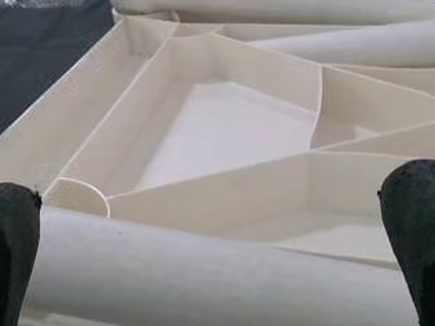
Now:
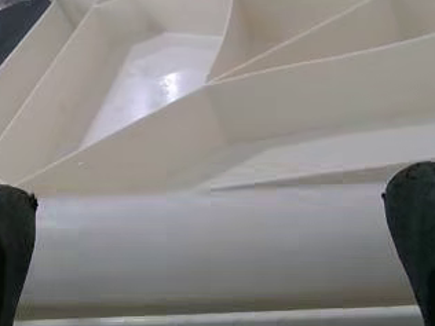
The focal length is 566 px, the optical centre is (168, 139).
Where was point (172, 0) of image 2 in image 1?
[248, 55]
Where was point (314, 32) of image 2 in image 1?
[413, 131]
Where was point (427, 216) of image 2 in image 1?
on the gripper
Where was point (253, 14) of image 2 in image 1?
[337, 94]
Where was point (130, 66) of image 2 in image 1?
[195, 105]
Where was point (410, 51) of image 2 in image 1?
out of view
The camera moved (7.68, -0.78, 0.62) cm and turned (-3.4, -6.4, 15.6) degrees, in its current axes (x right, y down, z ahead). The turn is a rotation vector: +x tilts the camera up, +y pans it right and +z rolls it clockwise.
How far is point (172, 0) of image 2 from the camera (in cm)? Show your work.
In image 1: (248, 55)
Lens distortion: small
Without the rotation = (248, 55) rotated by (3.4, 6.4, -15.6) degrees = (283, -9)
Parallax in x = 283 - 172 = 111 px
Pixels from centre = 283 - 168 = 115 px
Depth = (focal length × move right - pixels from centre × move ahead) / parallax = (566 × 7.68 - 115 × 0.62) / 111 = (4346.88 - 71.3) / 111 = 4275.58 / 111 = 38.5 cm
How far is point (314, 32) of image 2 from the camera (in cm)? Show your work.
In image 1: (413, 131)
Lens distortion: small
Without the rotation = (413, 131) rotated by (3.4, 6.4, -15.6) degrees = (476, 18)
Parallax in x = 476 - 314 = 162 px
Pixels from centre = 476 - 168 = 308 px
Depth = (focal length × move right - pixels from centre × move ahead) / parallax = (566 × 7.68 - 308 × 0.62) / 162 = (4346.88 - 190.96) / 162 = 4155.92 / 162 = 25.7 cm
